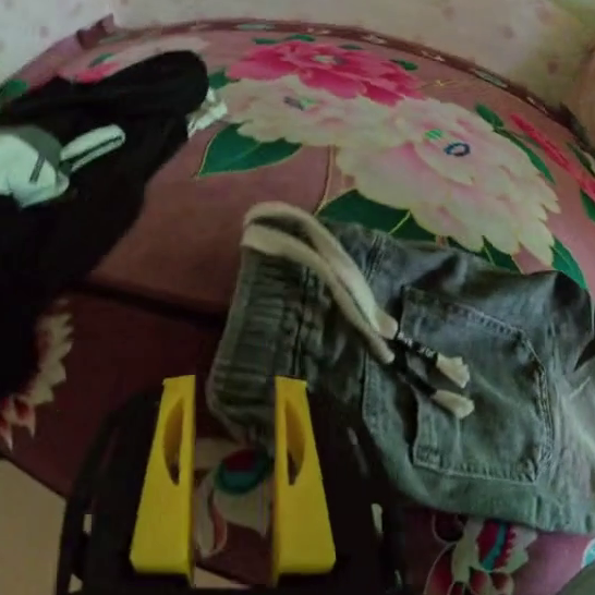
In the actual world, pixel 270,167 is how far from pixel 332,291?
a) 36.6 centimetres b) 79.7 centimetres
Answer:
a)
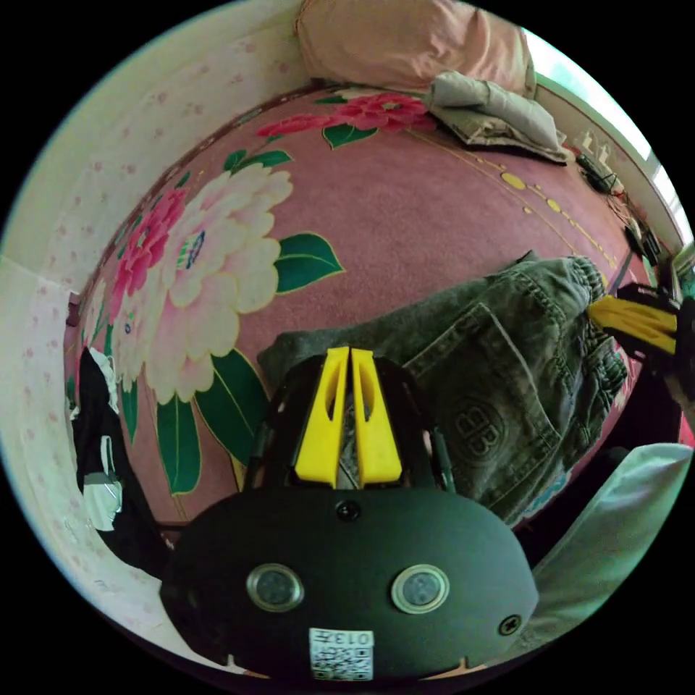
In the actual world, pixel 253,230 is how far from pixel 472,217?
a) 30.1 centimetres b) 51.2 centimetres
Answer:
b)
